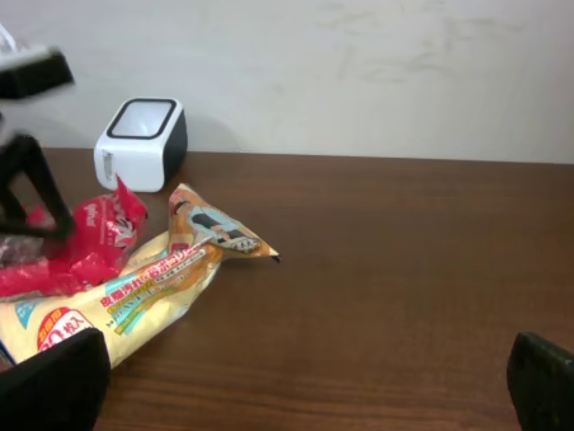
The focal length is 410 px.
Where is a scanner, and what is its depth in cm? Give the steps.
Position in the image: (141, 139)
Edges: (95, 144), (187, 144)
Size in the image = 187 - 95 = 92 px
True size ≈ 11.7 cm
Distance from the camera = focal length · true size / size in the image = 410 · 11.7 / 92 = 52.1 cm
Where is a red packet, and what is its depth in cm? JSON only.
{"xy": [70, 248], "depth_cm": 32.3}
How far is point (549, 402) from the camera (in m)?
0.08
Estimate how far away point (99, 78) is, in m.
0.60
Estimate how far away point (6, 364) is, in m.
0.29
